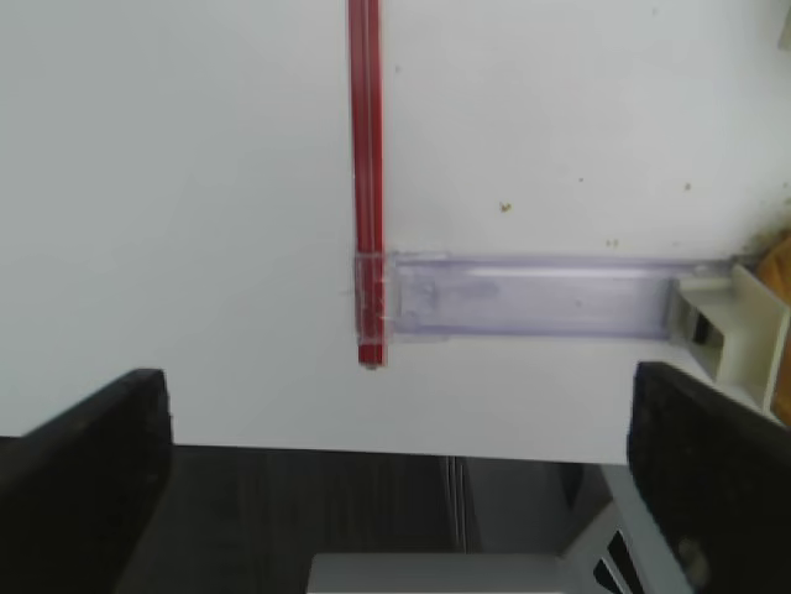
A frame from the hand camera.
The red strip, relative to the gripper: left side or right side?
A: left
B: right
A
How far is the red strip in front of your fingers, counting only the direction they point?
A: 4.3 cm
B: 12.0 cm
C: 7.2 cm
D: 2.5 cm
B
